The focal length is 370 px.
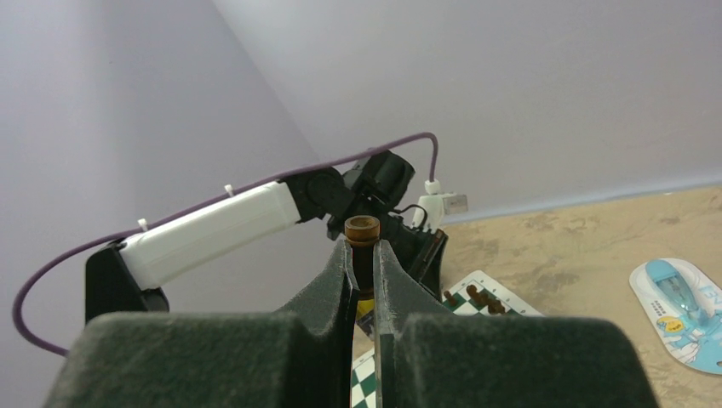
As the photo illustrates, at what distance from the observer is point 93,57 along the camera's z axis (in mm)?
718

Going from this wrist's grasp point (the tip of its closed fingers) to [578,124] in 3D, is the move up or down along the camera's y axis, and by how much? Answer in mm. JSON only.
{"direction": "up", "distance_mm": 157}

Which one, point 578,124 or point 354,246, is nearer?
point 354,246

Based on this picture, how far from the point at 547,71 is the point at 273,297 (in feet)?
2.407

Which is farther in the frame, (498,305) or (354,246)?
(498,305)

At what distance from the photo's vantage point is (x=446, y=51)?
0.654 meters

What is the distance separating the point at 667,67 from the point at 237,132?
2.697 ft

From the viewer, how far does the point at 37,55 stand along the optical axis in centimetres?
66.4

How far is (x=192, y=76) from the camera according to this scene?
0.839m

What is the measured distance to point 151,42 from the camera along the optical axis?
0.789 metres

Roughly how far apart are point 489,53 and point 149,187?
69.8 centimetres

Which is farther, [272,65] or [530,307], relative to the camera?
[272,65]

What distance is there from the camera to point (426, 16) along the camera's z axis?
637 mm

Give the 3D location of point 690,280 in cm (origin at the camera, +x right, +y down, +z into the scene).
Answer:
(37.4, 8.1, 42.4)

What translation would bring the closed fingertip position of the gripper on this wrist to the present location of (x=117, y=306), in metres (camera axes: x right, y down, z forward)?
(-0.244, 0.079, 0.209)

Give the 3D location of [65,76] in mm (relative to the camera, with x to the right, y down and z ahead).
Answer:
(-567, -252, 686)

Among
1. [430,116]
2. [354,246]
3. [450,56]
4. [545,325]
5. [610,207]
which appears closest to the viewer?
[545,325]

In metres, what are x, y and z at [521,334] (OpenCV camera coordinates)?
(0.014, 0.011, 0.033)

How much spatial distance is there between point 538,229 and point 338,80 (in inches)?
20.66

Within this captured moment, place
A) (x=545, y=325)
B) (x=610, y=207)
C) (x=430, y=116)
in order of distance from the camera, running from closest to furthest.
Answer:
(x=545, y=325) < (x=610, y=207) < (x=430, y=116)

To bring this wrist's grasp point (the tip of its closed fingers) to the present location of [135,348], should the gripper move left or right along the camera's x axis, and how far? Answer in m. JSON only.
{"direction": "left", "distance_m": 0.019}

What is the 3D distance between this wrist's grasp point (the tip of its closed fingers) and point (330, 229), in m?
0.302

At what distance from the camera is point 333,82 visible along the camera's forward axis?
0.842 meters

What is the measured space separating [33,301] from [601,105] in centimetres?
97.6

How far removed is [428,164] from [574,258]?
1.232 feet

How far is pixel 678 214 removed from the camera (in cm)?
51.5

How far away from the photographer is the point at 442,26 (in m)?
0.632
